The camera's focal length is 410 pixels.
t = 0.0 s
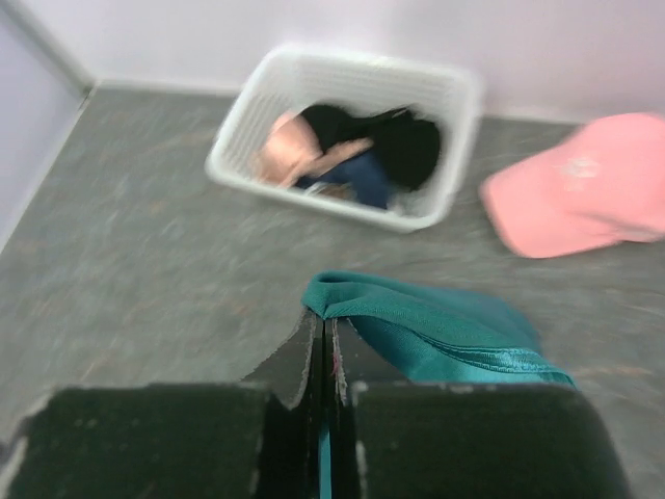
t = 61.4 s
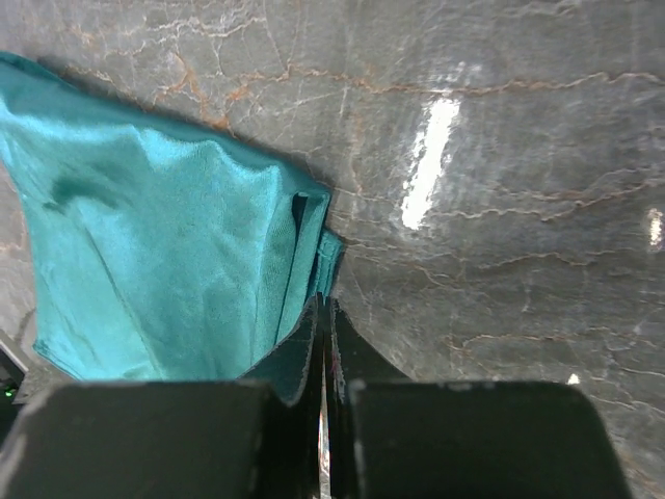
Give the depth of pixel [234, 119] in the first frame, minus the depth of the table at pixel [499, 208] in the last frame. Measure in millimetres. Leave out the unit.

470

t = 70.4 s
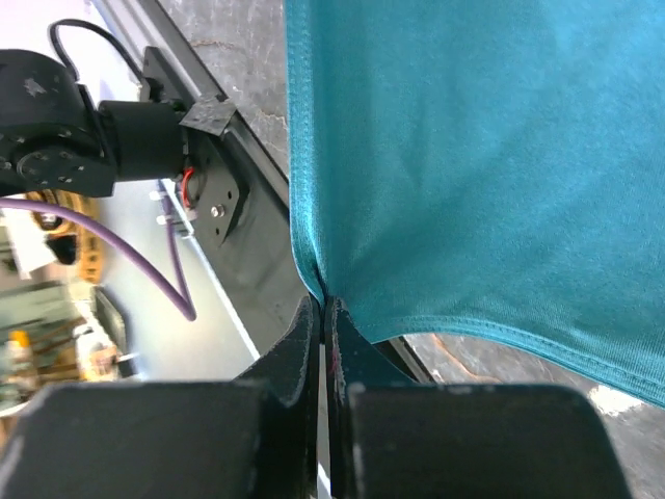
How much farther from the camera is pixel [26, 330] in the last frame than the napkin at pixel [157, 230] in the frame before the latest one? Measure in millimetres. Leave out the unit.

4704

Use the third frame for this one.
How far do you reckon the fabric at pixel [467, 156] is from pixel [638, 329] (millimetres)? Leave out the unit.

84

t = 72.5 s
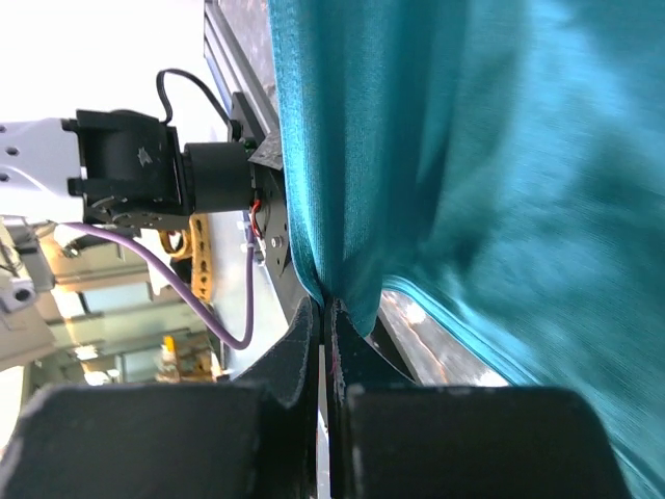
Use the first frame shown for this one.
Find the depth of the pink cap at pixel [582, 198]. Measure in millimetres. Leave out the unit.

501

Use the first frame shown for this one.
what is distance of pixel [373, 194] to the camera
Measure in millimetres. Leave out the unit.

547

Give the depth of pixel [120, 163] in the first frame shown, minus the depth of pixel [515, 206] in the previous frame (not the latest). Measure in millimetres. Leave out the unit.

567

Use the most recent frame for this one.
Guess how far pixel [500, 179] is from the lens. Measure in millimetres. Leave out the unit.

139

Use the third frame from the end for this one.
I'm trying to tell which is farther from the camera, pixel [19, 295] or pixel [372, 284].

pixel [19, 295]

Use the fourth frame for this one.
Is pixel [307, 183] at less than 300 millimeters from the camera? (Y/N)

Y

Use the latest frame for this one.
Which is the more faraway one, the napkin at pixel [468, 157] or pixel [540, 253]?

napkin at pixel [468, 157]

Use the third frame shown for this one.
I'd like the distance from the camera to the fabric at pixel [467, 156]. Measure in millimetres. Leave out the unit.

162

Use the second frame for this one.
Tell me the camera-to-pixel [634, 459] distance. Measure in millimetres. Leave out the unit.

118

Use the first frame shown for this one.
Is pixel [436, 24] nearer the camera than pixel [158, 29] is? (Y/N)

Y

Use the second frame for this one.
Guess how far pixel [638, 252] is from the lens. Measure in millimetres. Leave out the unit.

103

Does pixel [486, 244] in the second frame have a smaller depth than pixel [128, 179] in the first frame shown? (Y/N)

Y

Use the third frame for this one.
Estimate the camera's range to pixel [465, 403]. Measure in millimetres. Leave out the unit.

33

